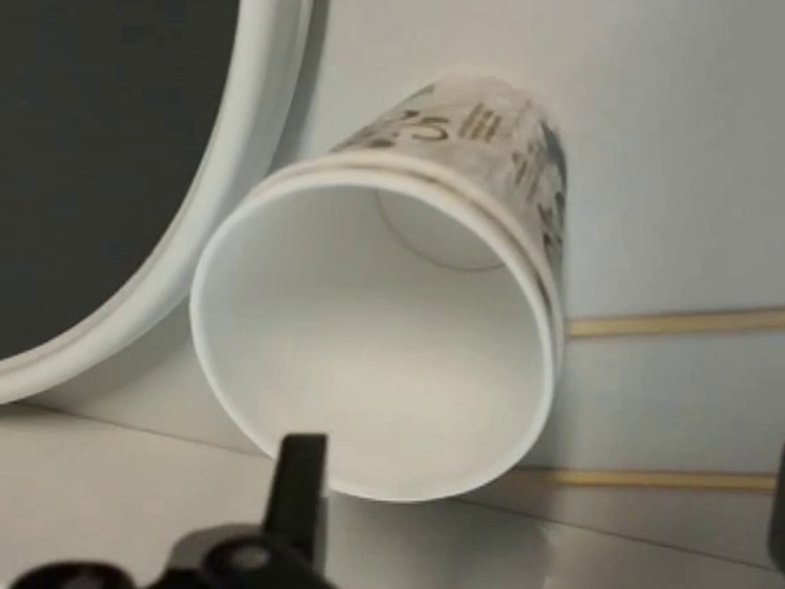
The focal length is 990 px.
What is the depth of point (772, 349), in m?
0.331
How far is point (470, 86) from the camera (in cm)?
29.0
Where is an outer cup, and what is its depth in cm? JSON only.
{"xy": [373, 286], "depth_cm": 27.3}
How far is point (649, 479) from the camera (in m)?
0.375
